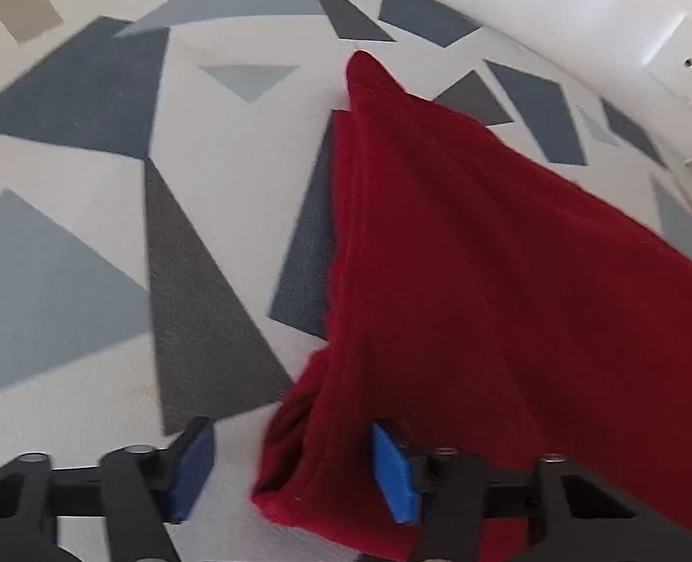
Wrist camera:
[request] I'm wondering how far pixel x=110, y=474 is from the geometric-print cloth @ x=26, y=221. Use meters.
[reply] 0.145
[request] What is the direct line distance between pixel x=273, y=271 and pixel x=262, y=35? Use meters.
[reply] 0.191
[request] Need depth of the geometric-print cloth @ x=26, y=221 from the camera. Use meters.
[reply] 0.178
